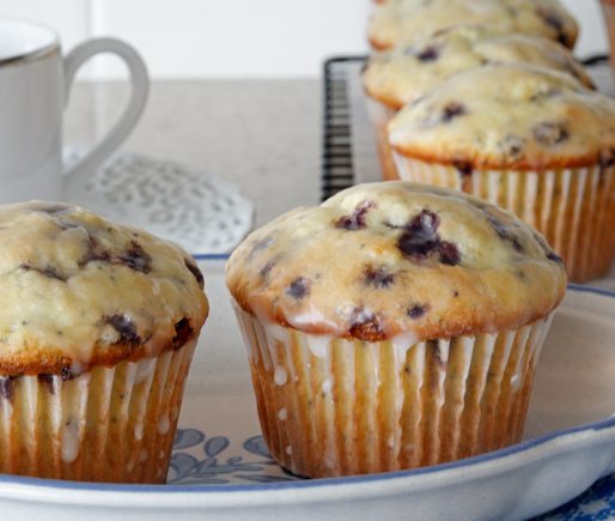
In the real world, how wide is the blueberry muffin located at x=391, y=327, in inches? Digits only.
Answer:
3.0
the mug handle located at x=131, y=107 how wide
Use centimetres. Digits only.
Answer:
2.7
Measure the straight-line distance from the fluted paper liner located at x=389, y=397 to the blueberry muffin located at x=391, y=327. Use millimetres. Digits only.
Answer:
24
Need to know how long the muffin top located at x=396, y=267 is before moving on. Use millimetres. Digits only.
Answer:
77
